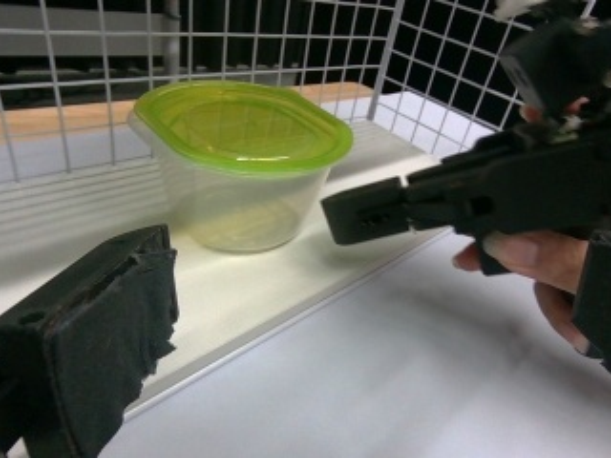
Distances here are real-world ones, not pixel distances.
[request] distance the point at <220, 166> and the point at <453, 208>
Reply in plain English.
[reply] A straight line from the point at <220, 166> to the point at <453, 208> would be 3.9 in long.
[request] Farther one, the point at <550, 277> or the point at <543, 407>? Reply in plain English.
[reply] Between the point at <550, 277> and the point at <543, 407>, the greater distance from the camera belongs to the point at <543, 407>.
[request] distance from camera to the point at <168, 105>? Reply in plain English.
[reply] The estimated depth of the point at <168, 105> from the camera is 8.5 in.
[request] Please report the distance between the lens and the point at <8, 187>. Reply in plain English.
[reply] Seen from the camera, the point at <8, 187> lies at a depth of 9.3 in.
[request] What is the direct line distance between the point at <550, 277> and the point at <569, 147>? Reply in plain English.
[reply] Measured in 3D, the distance from the point at <550, 277> to the point at <569, 147> is 2.3 in.
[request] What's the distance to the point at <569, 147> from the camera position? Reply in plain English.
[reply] The distance between the lens and the point at <569, 147> is 5.6 in.
